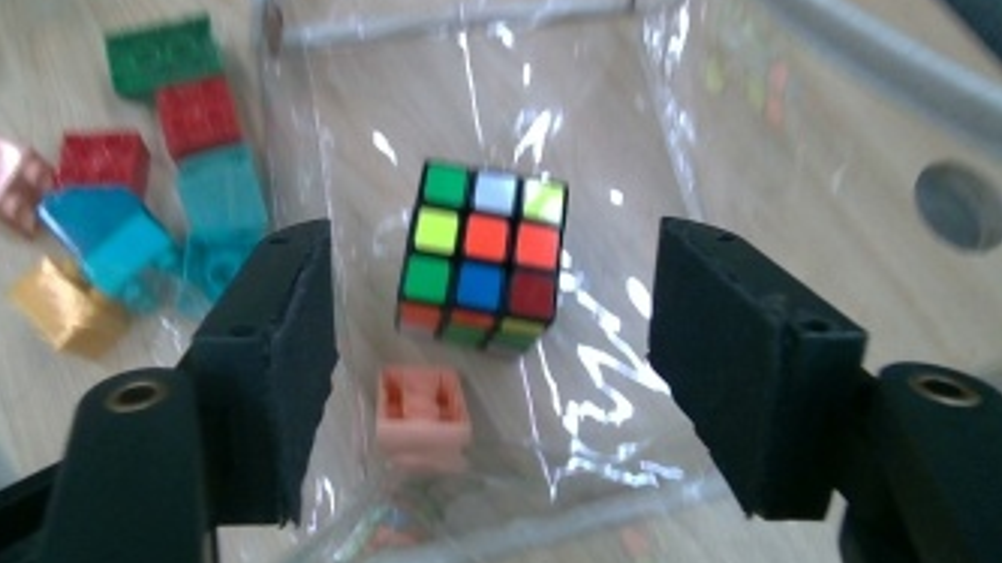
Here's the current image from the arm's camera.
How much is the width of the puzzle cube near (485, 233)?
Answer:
Roughly 5.4 cm.
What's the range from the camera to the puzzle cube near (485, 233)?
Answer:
Depth: 24.0 cm.
